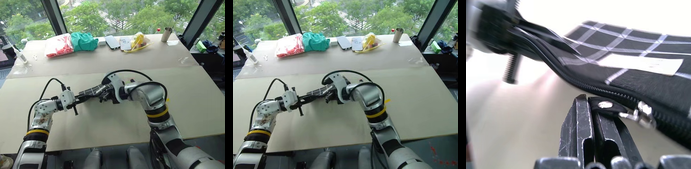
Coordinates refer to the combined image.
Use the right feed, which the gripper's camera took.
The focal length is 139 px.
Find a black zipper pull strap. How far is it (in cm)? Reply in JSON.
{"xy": [605, 105], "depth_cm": 7.3}
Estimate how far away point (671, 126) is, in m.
0.066
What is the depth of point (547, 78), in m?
0.204
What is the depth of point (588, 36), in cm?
16.7
